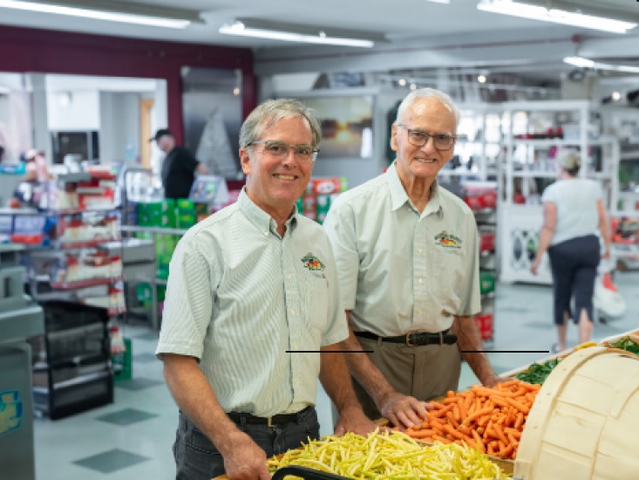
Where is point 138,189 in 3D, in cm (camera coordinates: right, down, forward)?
(-222, -61, 1121)

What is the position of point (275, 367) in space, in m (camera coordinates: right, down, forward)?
(-0.13, 0.37, 2.61)

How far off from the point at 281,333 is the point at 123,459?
3.42 m

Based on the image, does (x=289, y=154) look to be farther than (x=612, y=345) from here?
No

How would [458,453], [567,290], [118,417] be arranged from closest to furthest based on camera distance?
[458,453] → [118,417] → [567,290]

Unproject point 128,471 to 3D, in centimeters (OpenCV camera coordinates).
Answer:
(-114, 138, 545)

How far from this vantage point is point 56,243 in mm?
7054

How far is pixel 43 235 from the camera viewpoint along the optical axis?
702 centimetres

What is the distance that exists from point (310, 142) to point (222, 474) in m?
0.98

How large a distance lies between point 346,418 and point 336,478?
35.1 inches

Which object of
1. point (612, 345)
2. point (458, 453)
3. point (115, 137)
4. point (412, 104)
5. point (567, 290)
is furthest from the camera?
point (115, 137)

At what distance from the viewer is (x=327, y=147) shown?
1352 cm

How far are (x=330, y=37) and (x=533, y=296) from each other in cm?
423

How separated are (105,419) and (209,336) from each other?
14.2 ft

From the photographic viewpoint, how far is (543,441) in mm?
2192

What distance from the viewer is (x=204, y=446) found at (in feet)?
8.61

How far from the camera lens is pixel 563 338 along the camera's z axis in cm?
822

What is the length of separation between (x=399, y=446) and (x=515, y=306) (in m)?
8.57

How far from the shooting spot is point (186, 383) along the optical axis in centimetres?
246

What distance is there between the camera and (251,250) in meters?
2.61

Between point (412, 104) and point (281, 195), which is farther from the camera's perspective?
point (412, 104)

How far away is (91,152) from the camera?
60.5 feet

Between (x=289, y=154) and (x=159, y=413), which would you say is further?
(x=159, y=413)
